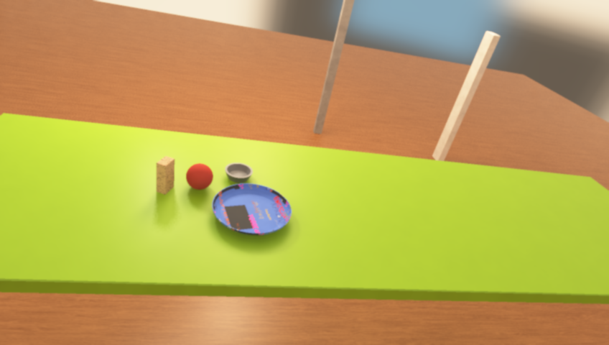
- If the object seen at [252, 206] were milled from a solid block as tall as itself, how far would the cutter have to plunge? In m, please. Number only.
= 0.016
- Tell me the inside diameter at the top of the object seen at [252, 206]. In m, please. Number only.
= 0.159
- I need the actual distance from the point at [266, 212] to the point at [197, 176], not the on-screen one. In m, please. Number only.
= 0.160
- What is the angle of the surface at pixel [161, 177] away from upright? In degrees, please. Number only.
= 0
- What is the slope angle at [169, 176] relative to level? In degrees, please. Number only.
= 90
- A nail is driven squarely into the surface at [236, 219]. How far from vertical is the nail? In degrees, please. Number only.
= 0
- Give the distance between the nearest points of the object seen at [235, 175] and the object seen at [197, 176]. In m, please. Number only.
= 0.040
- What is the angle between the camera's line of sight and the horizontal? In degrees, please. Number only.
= 31
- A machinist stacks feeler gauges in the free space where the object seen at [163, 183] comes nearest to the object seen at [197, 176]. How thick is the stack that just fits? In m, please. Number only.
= 0.023
